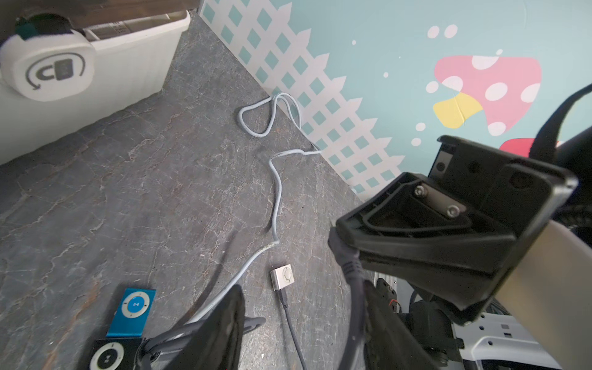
Along the optical axis, the spot at (405, 180) is offset behind the spot at (468, 257) by four centimetres.
Of the two, the spot at (80, 87) and the spot at (150, 283), the farther is the spot at (150, 283).
The camera sees the spot at (109, 77) at a depth of twenty-one centimetres.
The camera is separated from the spot at (117, 34) by eighteen centimetres.
The spot at (102, 340) sits nineteen centimetres from the camera.
